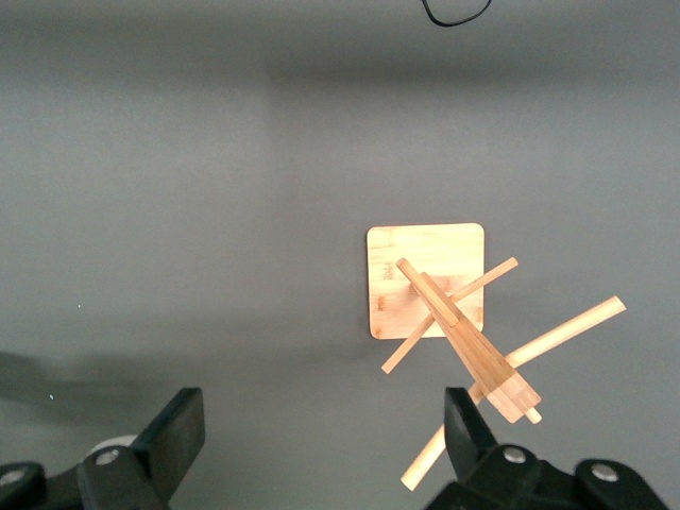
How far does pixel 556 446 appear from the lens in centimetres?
62.4

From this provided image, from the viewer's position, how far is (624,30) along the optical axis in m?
0.540

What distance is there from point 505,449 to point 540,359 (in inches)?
22.29

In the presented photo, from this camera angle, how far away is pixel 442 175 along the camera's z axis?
1.865 feet

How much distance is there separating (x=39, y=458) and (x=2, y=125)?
49.9 cm

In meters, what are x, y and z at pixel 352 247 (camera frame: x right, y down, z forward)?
(0.013, -0.014, 0.583)

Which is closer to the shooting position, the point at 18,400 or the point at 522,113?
the point at 522,113

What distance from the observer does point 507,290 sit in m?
0.591

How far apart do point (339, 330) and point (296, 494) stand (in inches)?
10.79

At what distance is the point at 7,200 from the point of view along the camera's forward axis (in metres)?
0.580

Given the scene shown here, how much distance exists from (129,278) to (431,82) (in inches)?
20.00

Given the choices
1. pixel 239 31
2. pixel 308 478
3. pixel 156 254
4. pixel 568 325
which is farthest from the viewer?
pixel 308 478

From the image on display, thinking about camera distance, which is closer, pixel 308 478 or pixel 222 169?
pixel 222 169

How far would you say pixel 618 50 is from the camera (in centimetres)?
54.3

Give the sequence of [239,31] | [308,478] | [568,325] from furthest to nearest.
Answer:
1. [308,478]
2. [239,31]
3. [568,325]

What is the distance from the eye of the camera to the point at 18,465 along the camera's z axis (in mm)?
99

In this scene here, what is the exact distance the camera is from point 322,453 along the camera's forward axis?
62.8 cm

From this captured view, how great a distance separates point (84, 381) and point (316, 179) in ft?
1.521

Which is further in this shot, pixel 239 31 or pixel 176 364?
pixel 176 364

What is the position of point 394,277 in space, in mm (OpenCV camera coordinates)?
(72, 30, 578)

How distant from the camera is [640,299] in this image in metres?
0.591

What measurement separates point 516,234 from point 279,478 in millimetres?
512

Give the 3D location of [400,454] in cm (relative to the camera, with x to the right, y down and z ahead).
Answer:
(8.7, 30.3, 62.7)
